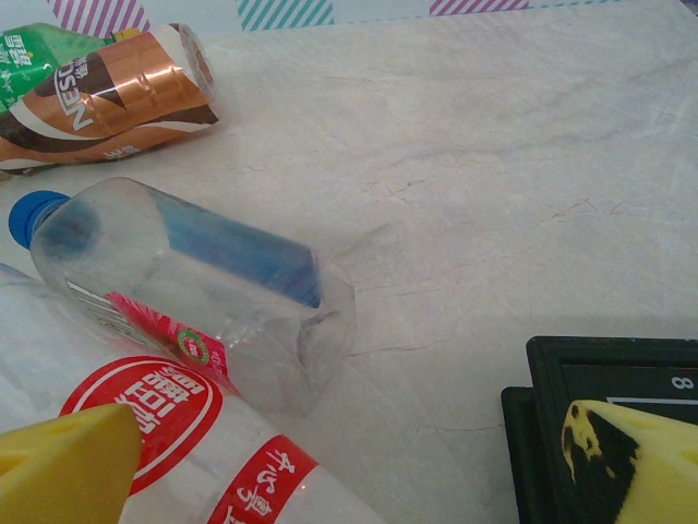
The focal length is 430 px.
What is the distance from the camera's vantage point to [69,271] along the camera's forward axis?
156 millimetres

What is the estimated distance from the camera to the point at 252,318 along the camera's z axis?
0.133 m

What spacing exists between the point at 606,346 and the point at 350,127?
0.660 ft

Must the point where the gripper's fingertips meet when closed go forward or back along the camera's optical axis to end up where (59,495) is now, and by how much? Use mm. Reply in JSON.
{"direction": "back", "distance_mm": 24}

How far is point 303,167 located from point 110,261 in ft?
0.430

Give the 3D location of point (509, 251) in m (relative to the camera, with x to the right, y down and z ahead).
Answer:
(0.078, -0.006, 0.202)

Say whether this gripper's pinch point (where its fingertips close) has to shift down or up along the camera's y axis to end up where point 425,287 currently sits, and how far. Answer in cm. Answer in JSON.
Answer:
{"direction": "up", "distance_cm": 2.4}

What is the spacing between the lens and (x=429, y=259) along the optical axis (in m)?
0.203

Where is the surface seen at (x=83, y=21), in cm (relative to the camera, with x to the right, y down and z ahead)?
(-24.8, -23.0, 40.4)

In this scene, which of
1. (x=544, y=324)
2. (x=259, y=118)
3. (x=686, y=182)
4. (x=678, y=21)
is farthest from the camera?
(x=678, y=21)

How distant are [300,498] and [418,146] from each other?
0.204m

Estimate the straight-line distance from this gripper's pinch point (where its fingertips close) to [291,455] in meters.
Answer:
0.036

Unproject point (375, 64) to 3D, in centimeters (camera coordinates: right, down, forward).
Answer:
(2.4, -15.0, 32.4)

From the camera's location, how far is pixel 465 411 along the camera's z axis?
158mm

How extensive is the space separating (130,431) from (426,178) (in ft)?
0.633

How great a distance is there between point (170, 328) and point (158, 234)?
0.039 meters

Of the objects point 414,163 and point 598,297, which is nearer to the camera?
point 598,297

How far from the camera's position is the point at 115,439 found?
0.275 feet

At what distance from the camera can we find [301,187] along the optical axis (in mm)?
243

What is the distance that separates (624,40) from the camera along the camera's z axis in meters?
0.315

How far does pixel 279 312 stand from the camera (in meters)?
0.136

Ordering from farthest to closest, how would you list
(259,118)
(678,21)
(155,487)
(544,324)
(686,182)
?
(678,21)
(259,118)
(686,182)
(544,324)
(155,487)

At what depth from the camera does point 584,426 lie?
8.5cm

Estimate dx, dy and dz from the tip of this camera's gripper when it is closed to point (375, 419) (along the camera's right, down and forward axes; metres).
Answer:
(0.010, 0.023, 0.066)

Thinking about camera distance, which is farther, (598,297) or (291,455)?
(598,297)

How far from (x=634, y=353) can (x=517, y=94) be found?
0.702 feet

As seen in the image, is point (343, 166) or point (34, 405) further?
point (343, 166)
